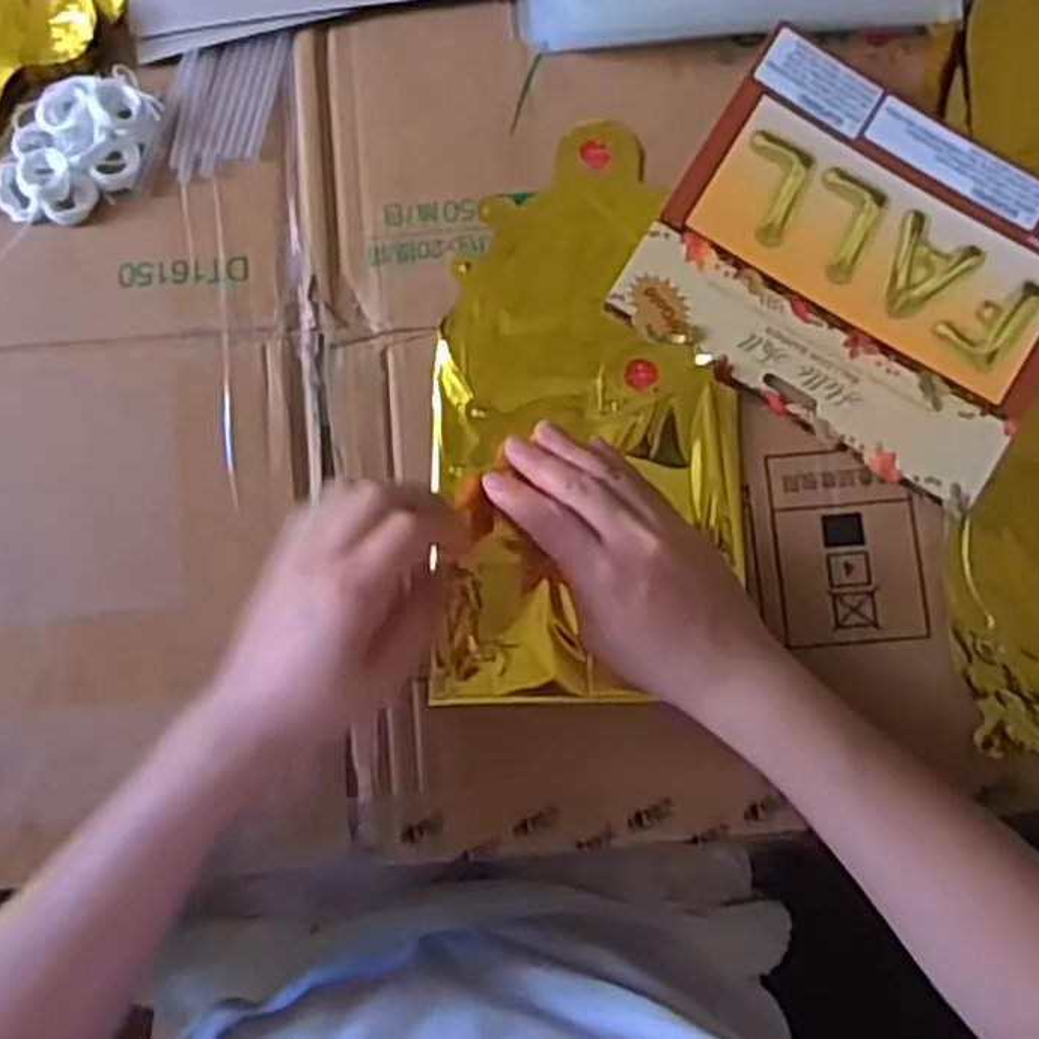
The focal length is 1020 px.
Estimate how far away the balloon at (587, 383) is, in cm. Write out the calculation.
Opposite edges: (594, 122), (587, 703)
Real size ≈ 27.8 cm
Apparent size = √((594 − 587)² + (703 − 122)²) = 581 px
Distance = focal length × real size / apparent size = 1020 × 27.8 / 581 = 48.8 cm
